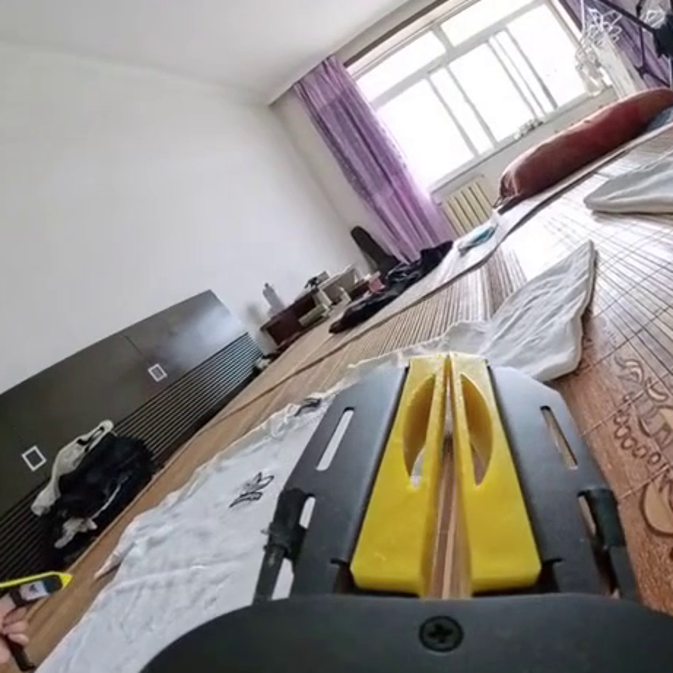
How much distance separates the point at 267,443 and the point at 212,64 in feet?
14.244

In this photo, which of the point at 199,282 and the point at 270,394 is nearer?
the point at 270,394

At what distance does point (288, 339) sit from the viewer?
122.30 inches

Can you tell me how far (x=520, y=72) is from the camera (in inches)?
154.31

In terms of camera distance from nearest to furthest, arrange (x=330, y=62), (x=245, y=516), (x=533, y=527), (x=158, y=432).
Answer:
(x=533, y=527)
(x=245, y=516)
(x=158, y=432)
(x=330, y=62)

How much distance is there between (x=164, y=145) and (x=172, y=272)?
48.69 inches

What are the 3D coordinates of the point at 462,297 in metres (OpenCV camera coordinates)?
(0.263, -0.084, 0.839)

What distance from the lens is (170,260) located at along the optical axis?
2.828m

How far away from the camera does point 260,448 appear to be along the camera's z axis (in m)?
0.841

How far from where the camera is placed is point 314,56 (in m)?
4.498

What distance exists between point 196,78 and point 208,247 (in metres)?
2.154

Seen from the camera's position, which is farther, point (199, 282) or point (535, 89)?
point (535, 89)

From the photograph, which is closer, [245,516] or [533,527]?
[533,527]

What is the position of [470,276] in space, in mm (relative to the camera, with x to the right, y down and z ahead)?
(322, -146, 951)

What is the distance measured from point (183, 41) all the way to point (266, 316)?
2.675m

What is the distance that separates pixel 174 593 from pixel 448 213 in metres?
4.992

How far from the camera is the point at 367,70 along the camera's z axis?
15.463ft

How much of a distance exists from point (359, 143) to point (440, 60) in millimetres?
1476

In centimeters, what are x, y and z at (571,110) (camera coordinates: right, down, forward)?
(257.5, -263.7, 372.7)

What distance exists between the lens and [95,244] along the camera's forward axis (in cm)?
237.0

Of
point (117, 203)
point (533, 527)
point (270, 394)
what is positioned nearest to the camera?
point (533, 527)

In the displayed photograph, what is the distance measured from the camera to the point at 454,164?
4.673 m

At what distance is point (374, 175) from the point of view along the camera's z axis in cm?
489.6
